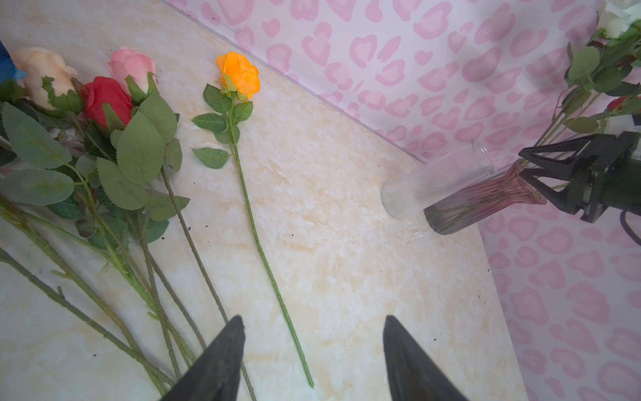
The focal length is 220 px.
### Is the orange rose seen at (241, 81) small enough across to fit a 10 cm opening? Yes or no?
yes

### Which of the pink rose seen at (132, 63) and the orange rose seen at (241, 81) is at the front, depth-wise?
When the pink rose seen at (132, 63) and the orange rose seen at (241, 81) are compared by distance to the camera, the closer is the pink rose.

